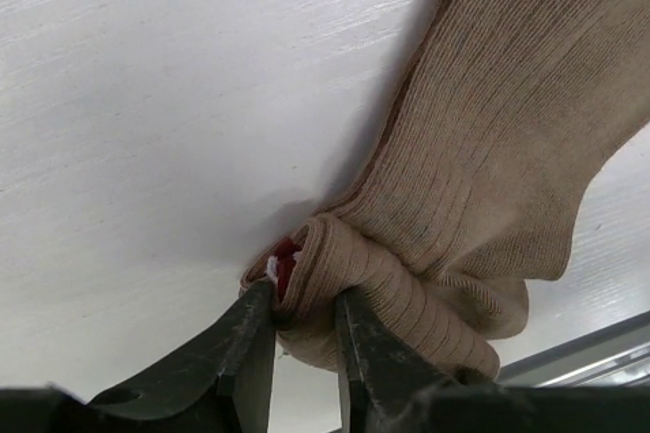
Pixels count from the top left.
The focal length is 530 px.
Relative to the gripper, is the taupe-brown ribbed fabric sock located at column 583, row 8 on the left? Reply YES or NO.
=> NO
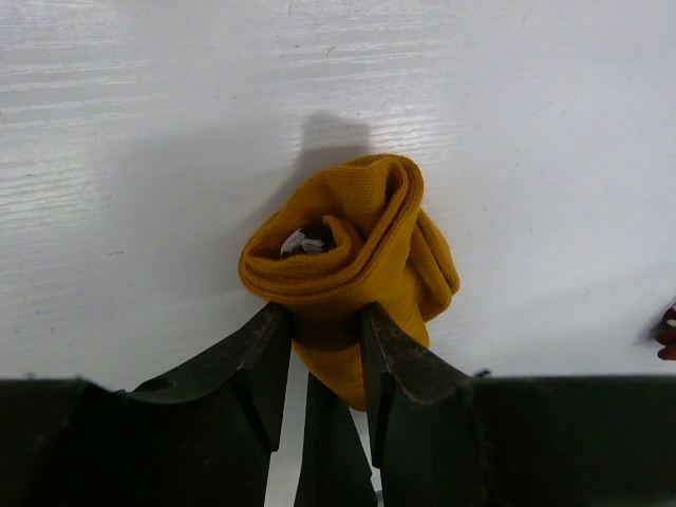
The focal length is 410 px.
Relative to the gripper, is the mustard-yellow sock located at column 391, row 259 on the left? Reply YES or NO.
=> NO
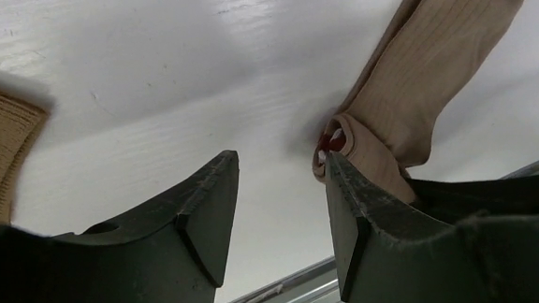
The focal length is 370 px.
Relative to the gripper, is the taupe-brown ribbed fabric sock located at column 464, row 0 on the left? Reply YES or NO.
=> NO
